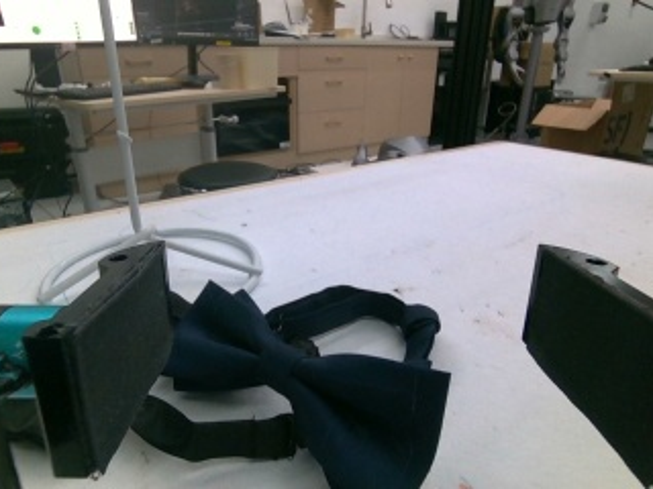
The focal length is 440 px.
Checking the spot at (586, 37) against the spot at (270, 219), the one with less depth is the spot at (270, 219).
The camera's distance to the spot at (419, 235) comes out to 1.2 feet.
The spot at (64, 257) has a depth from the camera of 1.0 feet.
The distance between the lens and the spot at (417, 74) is 11.3 feet.
